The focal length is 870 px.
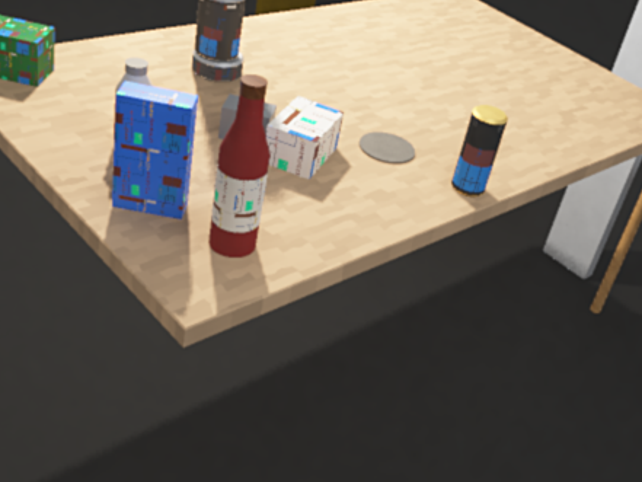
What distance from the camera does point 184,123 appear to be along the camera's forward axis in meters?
1.05

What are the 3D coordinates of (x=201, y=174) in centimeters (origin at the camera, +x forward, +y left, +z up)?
(123.2, 16.6, 9.5)

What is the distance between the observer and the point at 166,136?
1.07 metres

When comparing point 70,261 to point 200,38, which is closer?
point 200,38

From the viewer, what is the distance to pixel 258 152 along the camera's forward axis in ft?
3.32

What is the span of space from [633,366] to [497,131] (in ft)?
4.14

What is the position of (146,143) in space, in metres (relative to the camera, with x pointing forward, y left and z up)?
(1.076, 0.212, 0.120)

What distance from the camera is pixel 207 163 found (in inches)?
49.43

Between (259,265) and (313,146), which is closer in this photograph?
(259,265)

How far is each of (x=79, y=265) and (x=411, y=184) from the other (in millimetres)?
1184

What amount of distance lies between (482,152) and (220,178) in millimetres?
417

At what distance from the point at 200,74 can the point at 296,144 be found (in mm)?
304

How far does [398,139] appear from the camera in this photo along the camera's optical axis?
140.2cm

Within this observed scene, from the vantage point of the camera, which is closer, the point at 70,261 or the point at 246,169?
the point at 246,169

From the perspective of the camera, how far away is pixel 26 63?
4.354ft

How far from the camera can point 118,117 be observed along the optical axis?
105.8 centimetres

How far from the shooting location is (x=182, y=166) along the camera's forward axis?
109.0 cm
